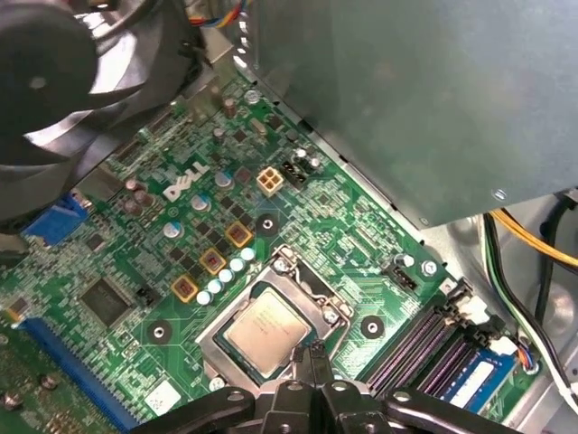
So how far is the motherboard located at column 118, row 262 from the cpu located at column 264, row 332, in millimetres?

Roughly 82 mm.

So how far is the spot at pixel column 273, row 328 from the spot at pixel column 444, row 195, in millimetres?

Roughly 102 mm.

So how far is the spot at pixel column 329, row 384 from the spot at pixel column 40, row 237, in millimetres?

Roughly 159 mm.

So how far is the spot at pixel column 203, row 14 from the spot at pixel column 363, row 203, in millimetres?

Roughly 123 mm.

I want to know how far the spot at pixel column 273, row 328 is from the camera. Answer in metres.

I'd estimate 0.176 m.

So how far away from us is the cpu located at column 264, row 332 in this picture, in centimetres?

17.5 cm.

